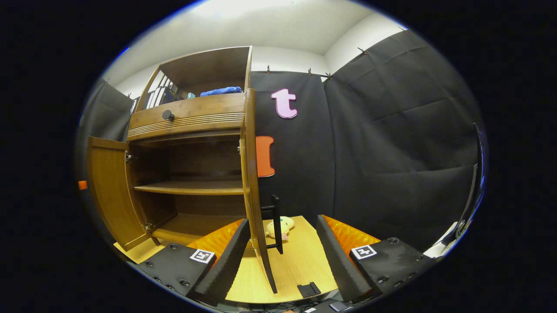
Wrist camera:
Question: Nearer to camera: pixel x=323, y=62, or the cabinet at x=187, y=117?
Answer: the cabinet at x=187, y=117

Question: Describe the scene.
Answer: A fisheye view shows a brown wooden cabinet with shelves standing on a light wooden surface, in front of black sheets hung along the walls. A pink letter t and an orange-red shape are on the black backdrop, and a pale yellow object lies on the surface. The black and orange jaws of a gripper reach in from the bottom.

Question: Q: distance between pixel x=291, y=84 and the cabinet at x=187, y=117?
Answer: 98.4 centimeters

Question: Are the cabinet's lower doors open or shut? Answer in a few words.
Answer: They are open.

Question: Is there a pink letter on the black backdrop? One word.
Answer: Yes

